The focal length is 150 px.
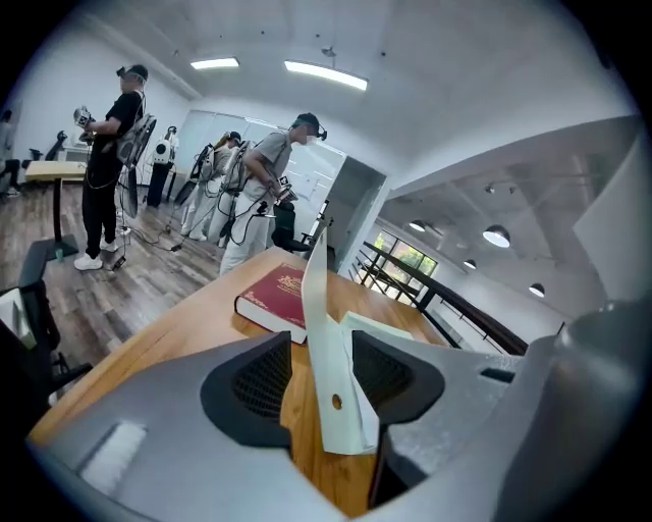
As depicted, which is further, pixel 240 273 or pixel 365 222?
pixel 365 222

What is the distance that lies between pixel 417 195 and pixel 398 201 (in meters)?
0.86

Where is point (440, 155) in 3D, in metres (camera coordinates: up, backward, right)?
(1.281, -1.445, 1.477)

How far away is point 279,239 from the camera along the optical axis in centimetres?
239.5

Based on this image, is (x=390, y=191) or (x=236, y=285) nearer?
(x=236, y=285)

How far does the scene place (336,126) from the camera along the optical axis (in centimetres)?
246.1

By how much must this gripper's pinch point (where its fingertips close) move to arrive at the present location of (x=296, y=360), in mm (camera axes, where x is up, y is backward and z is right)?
(-143, -146, -58)

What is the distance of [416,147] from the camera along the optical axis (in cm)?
245.8

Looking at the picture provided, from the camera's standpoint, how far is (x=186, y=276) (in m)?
1.19

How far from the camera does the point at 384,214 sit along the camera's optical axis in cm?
553.2

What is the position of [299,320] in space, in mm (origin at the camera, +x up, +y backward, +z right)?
(-131, -298, -50)

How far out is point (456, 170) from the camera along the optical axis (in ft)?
3.84

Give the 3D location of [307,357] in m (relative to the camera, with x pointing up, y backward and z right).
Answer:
(-0.201, -0.274, -0.033)

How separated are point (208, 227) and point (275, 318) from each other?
8.460 ft

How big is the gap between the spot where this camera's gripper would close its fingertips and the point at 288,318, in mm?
208

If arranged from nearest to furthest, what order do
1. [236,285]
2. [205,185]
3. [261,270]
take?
[236,285], [261,270], [205,185]

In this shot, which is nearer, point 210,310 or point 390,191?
point 210,310

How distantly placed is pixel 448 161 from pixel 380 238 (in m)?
5.03

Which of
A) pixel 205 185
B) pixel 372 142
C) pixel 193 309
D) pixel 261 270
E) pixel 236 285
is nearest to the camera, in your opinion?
pixel 193 309

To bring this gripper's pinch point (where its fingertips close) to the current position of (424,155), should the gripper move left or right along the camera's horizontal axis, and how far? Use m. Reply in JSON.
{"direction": "right", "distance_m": 1.612}

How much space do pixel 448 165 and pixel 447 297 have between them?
1.38 m

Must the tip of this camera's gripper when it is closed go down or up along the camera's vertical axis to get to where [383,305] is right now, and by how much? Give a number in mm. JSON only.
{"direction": "down", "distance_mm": 193}

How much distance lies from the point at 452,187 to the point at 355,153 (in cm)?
267.3

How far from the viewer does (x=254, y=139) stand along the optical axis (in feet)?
8.27

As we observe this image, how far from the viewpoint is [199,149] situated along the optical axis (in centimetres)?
249.9

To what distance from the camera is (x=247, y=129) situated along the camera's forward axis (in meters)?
2.46

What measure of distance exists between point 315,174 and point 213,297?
2.92 meters
